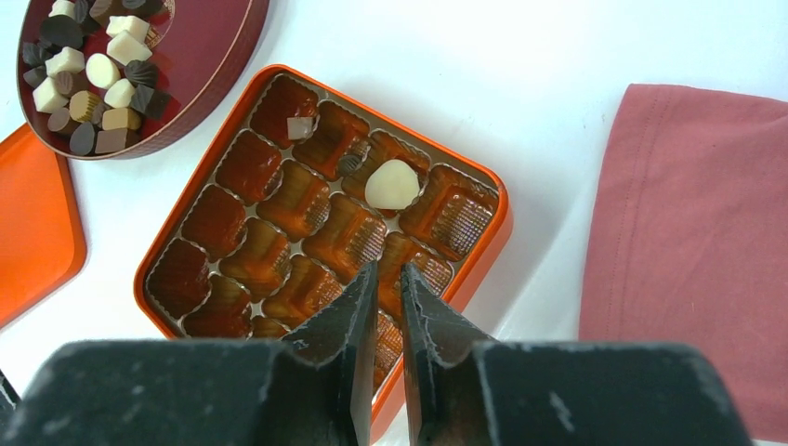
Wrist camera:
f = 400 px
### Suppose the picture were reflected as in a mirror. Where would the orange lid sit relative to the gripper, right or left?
right

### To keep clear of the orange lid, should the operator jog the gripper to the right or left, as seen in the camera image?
right

